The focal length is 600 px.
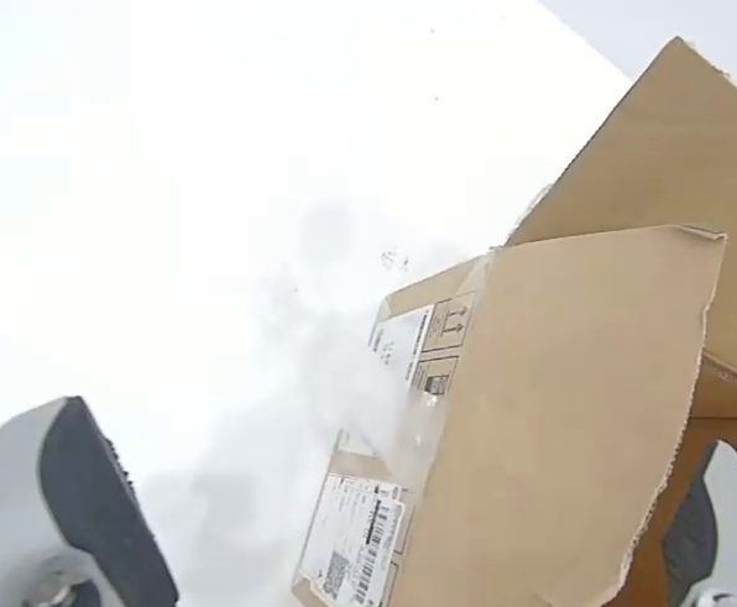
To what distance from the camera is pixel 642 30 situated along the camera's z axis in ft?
5.018

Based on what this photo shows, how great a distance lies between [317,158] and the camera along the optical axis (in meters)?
0.466

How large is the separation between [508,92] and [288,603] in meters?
0.459

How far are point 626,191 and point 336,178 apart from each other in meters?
0.228

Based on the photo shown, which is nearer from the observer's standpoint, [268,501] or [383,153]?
[268,501]

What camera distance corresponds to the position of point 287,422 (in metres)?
0.428

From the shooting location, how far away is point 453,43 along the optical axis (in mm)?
526

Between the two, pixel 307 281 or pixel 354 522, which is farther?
pixel 307 281

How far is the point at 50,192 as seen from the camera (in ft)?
1.292

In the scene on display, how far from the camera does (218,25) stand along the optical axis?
0.451 m

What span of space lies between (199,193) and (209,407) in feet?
0.480

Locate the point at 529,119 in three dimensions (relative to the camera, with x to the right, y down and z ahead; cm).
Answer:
(14.2, -16.0, 54.7)

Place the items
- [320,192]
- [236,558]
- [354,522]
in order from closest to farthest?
[354,522] < [236,558] < [320,192]

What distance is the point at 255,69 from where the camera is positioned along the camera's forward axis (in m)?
0.457

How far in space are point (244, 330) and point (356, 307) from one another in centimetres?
8.7

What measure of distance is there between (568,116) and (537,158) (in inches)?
2.23

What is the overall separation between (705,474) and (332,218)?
37.9 cm

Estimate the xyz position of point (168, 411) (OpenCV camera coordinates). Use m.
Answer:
(-0.135, 0.072, 0.399)

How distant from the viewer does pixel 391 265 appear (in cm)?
47.7

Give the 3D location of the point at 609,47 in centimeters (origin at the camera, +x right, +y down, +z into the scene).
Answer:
(57.0, -60.3, 147.8)

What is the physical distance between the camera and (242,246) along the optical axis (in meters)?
0.435

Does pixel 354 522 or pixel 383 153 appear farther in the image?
pixel 383 153

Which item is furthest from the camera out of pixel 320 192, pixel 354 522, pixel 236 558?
pixel 320 192
